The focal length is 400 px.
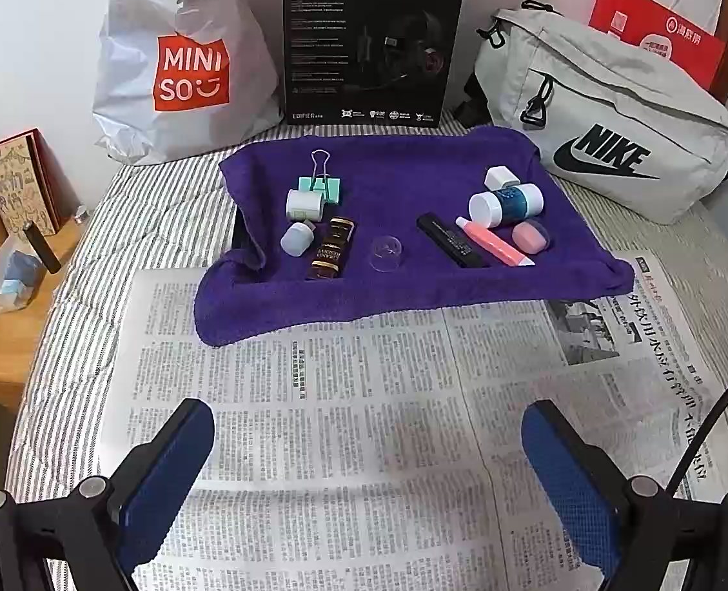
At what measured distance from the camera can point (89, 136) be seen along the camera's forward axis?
53.1 cm

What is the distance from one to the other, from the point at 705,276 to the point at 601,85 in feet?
0.915

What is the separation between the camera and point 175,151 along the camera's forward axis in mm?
420

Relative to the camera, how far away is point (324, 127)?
493 mm

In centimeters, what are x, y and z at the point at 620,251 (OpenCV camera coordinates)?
(28.8, -5.0, 37.6)

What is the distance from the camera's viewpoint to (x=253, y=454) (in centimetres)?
23.9

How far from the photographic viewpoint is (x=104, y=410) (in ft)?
0.801

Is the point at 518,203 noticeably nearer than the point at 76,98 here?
Yes

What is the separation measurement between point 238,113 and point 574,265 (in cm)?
39.2

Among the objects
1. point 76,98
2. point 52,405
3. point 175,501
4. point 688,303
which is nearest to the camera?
point 175,501

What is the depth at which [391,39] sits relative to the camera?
40.1 centimetres

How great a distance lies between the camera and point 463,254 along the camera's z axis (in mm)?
339

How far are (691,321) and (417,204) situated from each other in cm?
33.6

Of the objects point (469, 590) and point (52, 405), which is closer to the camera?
point (469, 590)

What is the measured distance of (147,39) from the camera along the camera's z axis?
30.8cm

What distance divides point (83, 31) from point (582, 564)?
2.758 ft

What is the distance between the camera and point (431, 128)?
0.508 meters

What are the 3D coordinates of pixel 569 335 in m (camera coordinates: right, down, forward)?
(0.179, 0.035, 0.311)

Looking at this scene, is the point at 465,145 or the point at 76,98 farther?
the point at 76,98

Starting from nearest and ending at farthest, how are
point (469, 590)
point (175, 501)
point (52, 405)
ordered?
1. point (175, 501)
2. point (469, 590)
3. point (52, 405)

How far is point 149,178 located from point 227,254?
0.757 feet

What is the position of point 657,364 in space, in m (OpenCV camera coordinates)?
(0.272, 0.065, 0.290)

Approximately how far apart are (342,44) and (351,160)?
15.2 cm
